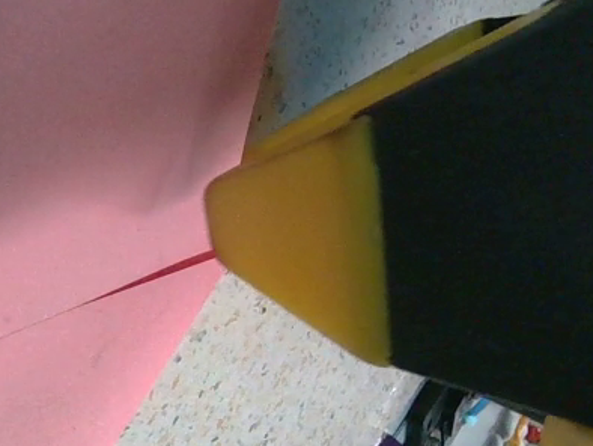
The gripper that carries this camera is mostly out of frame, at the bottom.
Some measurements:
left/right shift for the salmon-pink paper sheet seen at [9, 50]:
left by 1.4 inches
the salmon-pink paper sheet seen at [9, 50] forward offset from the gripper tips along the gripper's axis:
0.8 inches
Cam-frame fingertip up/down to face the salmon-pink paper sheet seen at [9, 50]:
up
